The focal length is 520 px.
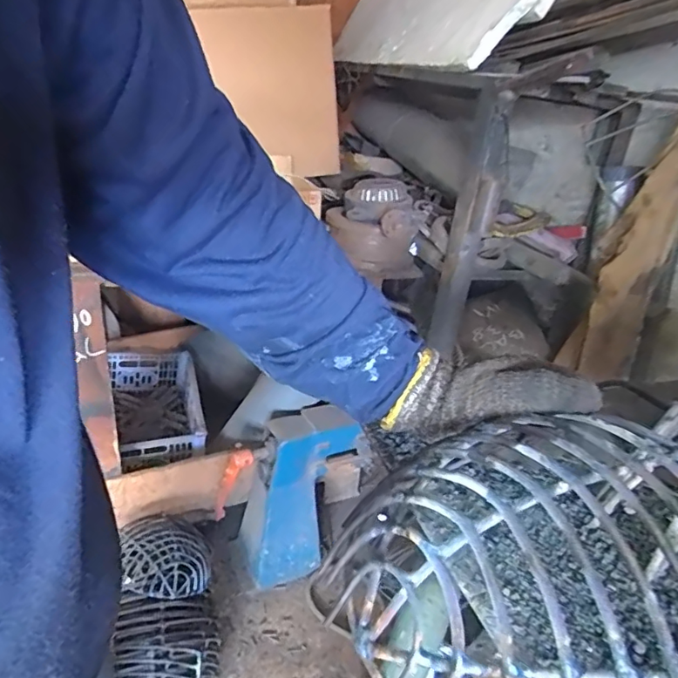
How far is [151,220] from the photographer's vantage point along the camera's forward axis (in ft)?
0.97

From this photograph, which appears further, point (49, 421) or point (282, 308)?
point (282, 308)

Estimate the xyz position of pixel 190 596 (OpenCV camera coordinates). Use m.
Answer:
(-0.317, 0.550, 1.116)

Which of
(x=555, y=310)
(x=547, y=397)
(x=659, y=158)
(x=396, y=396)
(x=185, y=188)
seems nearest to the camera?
(x=185, y=188)

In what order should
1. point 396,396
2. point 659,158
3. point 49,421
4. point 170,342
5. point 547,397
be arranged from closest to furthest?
point 49,421
point 547,397
point 396,396
point 659,158
point 170,342

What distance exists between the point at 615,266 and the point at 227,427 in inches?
40.70

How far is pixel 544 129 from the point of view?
149.8cm

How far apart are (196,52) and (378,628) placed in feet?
1.01

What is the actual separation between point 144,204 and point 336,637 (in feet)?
4.14

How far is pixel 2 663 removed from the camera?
20.1cm

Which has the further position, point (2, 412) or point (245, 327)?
point (245, 327)

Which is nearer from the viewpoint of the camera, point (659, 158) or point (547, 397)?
point (547, 397)

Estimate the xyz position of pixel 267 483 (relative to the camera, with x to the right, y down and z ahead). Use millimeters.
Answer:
(-169, 339, 1230)

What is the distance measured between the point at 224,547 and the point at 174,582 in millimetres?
305

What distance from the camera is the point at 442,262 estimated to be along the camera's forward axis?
123.5 cm

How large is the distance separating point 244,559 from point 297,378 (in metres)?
1.15

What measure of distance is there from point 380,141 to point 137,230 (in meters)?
1.77

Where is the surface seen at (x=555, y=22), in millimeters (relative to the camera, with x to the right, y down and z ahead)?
(442, -647, 1068)

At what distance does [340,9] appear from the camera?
1904mm

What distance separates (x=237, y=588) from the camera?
4.295 ft

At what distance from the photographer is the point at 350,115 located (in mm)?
2009

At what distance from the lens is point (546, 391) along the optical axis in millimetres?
333

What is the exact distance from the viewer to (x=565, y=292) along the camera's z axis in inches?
52.60
